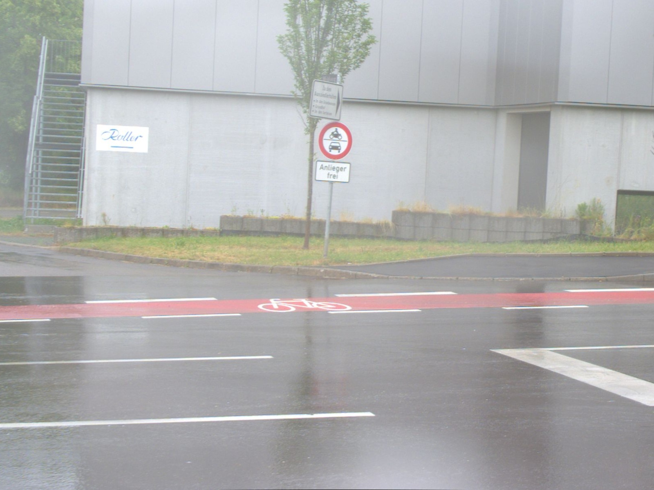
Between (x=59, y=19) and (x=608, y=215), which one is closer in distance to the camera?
(x=608, y=215)

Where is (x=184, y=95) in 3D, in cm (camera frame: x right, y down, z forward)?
(-341, -354, 3342)

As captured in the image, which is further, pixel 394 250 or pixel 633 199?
pixel 633 199

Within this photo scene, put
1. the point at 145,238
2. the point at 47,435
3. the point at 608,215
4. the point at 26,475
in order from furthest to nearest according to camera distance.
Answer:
the point at 608,215 > the point at 145,238 > the point at 47,435 > the point at 26,475

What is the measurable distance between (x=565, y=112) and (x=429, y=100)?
15.6ft

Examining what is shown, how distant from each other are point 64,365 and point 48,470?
148 inches

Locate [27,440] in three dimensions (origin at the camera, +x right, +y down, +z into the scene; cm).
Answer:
(-175, 114, 820)

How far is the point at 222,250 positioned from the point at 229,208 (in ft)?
33.1

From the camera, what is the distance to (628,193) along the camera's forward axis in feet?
98.3

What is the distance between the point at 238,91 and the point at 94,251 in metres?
8.68

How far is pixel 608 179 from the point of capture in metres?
29.9

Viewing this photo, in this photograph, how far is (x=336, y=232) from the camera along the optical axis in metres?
28.7

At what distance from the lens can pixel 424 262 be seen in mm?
21257

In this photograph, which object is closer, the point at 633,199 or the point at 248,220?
the point at 248,220

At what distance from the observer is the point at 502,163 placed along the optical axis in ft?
114

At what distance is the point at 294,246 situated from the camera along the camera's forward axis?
85.8 ft

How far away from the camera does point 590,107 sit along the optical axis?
2967cm

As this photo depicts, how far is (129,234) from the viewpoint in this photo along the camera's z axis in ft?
92.3

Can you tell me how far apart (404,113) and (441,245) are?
899 cm

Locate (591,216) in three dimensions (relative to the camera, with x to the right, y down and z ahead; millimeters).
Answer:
(5617, -606, 29724)

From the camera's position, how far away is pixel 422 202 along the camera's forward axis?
34.4 meters

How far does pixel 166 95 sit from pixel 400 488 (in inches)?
1058

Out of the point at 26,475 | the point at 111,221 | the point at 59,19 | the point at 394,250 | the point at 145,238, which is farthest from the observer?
the point at 59,19
